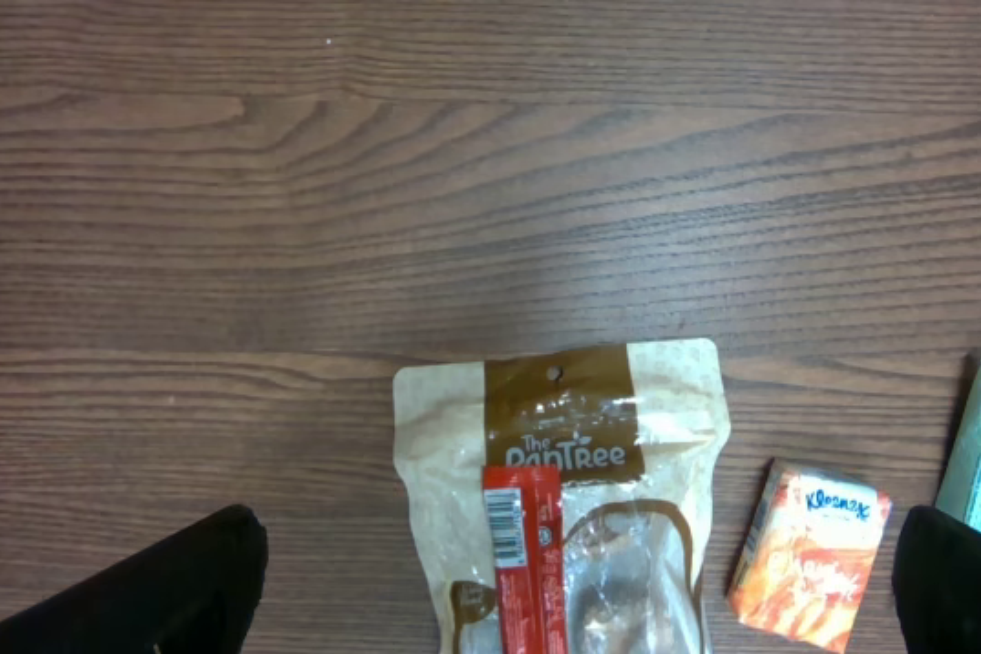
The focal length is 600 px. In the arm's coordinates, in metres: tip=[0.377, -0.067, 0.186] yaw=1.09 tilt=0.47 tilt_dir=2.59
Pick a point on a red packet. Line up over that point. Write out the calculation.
Red packet: pixel (521, 490)
Spot straight below the gripper: (554, 409)
Offset right in the picture ≈ -0.014 m
Offset up in the picture ≈ -0.032 m
Picture right, in the arm's axes = (cos(yaw), sin(yaw)) = (cos(1.09), sin(1.09)) = (0.462, 0.887)
Picture up, in the arm's axes = (-sin(yaw), cos(yaw)) = (-0.887, 0.462)
Move = offset right × picture right + offset up × picture up = -0.014 × (0.462, 0.887) + (-0.032) × (-0.887, 0.462) = (0.022, -0.027) m
New position = tip + move = (0.377, -0.067) + (0.022, -0.027) = (0.399, -0.094) m
Distance to move = √(0.022² + (-0.027)²) = 0.035 m
Lined up before the move (within 0.02 m)? 0.035 ≥ 0.02, so no
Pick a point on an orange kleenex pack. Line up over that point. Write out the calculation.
Orange kleenex pack: pixel (821, 514)
Spot straight below the gripper: (554, 409)
Offset right in the picture ≈ 0.119 m
Offset up in the picture ≈ -0.045 m
Picture right, in the arm's axes = (cos(yaw), sin(yaw)) = (cos(1.09), sin(1.09)) = (0.462, 0.887)
Picture up, in the arm's axes = (-sin(yaw), cos(yaw)) = (-0.887, 0.462)
Move = offset right × picture right + offset up × picture up = 0.119 × (0.462, 0.887) + (-0.045) × (-0.887, 0.462) = (0.095, 0.085) m
New position = tip + move = (0.377, -0.067) + (0.095, 0.085) = (0.472, 0.018) m
Distance to move = √(0.095² + 0.085²) = 0.127 m
Lined up before the move (within 0.02 m)? 0.127 ≥ 0.02, so no
